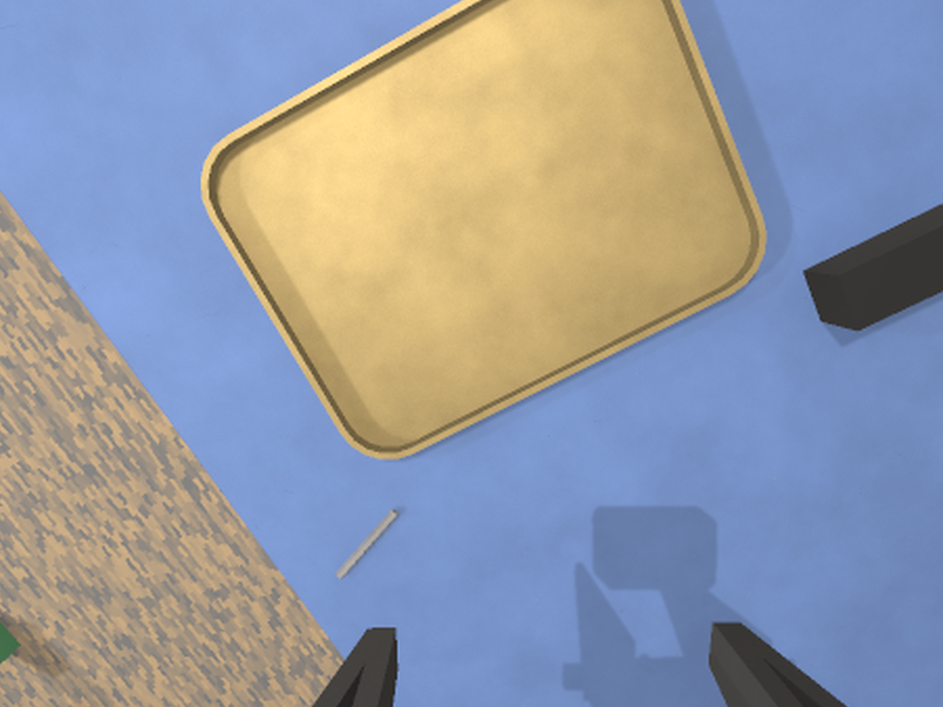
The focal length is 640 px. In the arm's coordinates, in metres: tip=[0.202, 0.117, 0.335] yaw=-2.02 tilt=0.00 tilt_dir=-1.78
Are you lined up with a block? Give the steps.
Block: at (906, 264)
Spot straight below the gripper: (487, 318)
Gap right in the image ≈ 0.216 m
Gap up in the image ≈ 0.030 m
Image right, in the arm's axes = (cos(yaw), sin(yaw)) = (cos(-2.02), sin(-2.02)) = (-0.434, -0.901)
Image up, in the arm's axes = (-sin(yaw), cos(yaw)) = (0.901, -0.434)
Move = gap right * image right + gap up * image up = 0.216 * (-0.434, -0.901) + 0.030 * (0.901, -0.434) = (-0.067, -0.208) m
Goal = tip + move = (0.202, 0.117) + (-0.067, -0.208) = (0.135, -0.091) m
Length of the move = sqrt((-0.067)^2 + (-0.208)^2) = 0.219 m
Lined up (within 0.02 m)? 0.219 >= 0.02, so no
